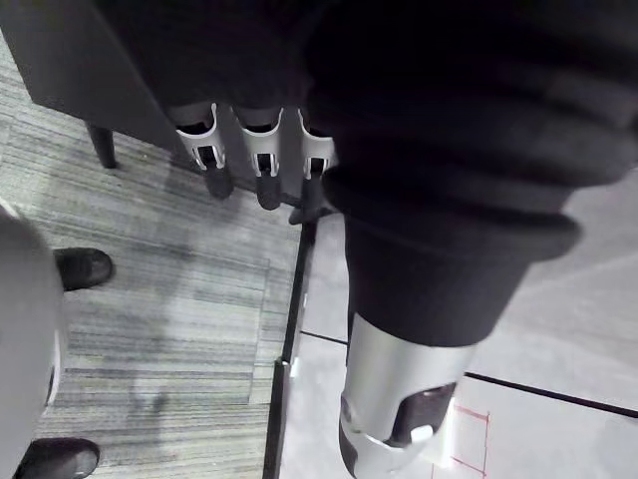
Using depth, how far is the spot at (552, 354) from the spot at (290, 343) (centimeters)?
55.2 cm
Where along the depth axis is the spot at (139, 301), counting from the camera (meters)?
0.575 m
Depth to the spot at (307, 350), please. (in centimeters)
71.4 cm
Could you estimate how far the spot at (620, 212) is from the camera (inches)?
11.5 in
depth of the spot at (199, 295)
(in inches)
25.1 in
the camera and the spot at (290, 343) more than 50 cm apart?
Yep
